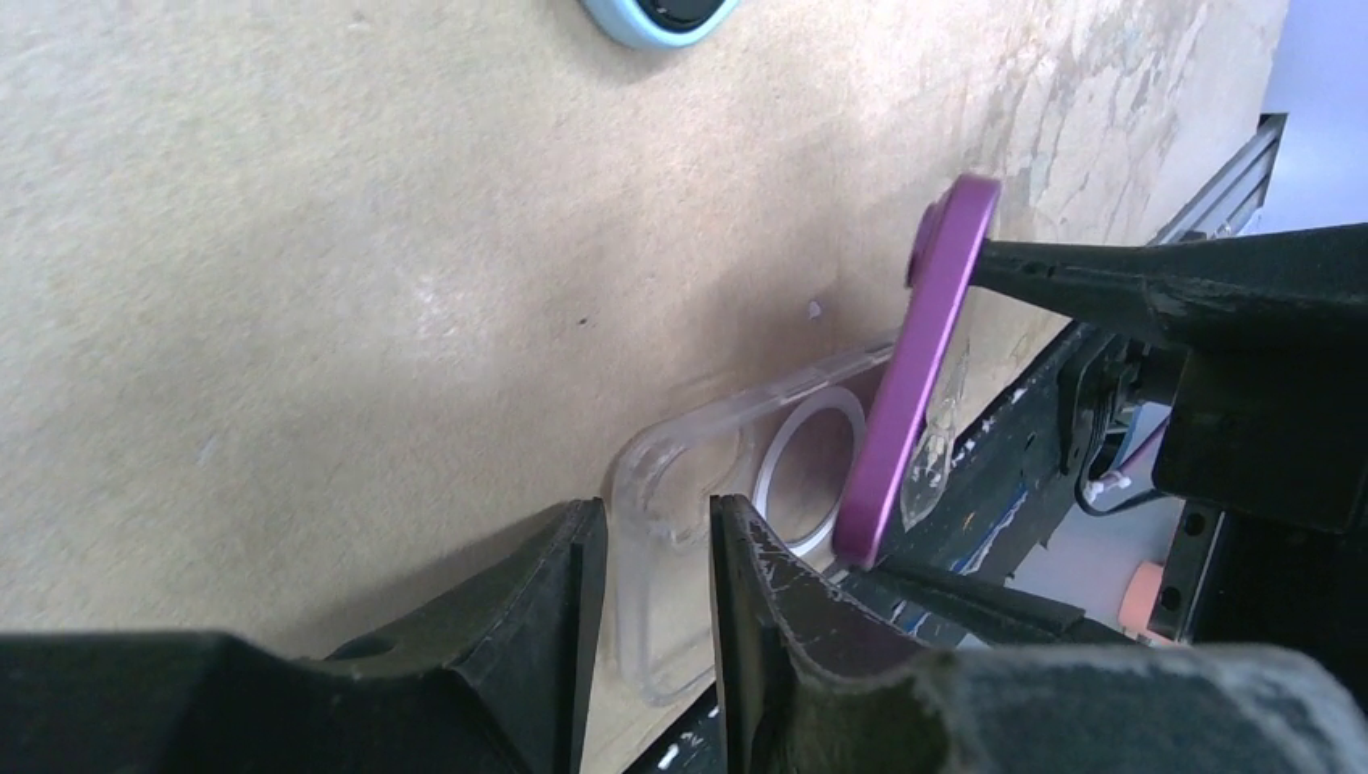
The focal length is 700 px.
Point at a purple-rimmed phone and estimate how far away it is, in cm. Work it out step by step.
Location: (952, 229)
Endpoints: (845, 560), (970, 175)
Size in the image = √((970 − 845)² + (560 − 175)²) = 405 px
Actual size ≈ 6.7 cm
Depth = focal length × actual size / size in the image = 700 × 6.7 / 405 = 11.6 cm
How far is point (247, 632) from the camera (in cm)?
10.8
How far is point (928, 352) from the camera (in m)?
0.113
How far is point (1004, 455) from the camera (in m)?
0.317
